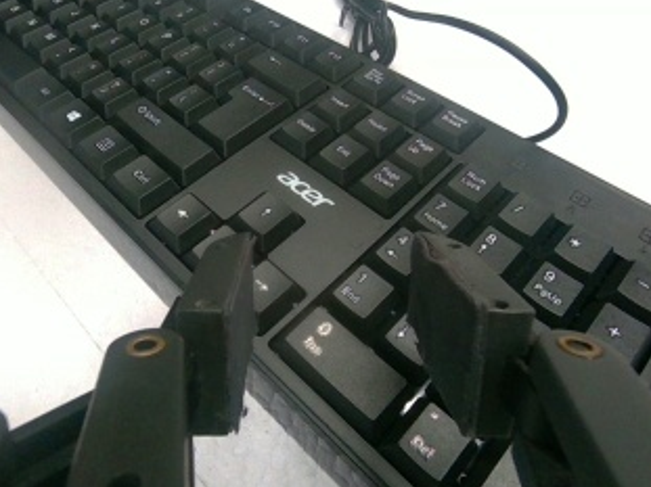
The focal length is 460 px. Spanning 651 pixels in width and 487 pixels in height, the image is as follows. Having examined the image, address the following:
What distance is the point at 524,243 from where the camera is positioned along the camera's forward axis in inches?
5.67

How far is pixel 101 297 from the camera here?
147 mm

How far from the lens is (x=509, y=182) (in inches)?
6.32

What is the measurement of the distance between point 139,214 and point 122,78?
81mm

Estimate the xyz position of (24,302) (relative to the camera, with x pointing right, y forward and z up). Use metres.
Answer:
(-0.101, 0.145, -0.020)

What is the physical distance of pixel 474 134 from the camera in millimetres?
172

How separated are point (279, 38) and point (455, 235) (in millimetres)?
124

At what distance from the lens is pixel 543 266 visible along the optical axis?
13.8cm

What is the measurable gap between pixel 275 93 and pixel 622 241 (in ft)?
0.430

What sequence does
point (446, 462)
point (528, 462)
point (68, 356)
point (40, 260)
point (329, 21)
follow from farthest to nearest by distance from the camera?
1. point (329, 21)
2. point (40, 260)
3. point (68, 356)
4. point (446, 462)
5. point (528, 462)

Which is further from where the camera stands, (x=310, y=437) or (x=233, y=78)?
(x=233, y=78)

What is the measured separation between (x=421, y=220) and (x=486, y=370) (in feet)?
0.260

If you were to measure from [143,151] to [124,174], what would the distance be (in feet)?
0.057

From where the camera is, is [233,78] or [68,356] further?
[233,78]

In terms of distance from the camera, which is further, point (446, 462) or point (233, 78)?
point (233, 78)

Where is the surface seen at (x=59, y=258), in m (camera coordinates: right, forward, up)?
(-0.095, 0.156, -0.005)

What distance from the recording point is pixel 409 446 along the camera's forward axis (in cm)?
10.8

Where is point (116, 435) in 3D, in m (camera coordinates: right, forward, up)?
(-0.025, 0.052, -0.023)

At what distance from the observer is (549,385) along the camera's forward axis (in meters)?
0.063

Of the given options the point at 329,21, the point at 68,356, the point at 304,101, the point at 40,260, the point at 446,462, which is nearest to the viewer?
the point at 446,462

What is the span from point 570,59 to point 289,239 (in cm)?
19.3

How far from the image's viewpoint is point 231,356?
75 millimetres

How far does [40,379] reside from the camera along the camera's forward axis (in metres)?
0.130
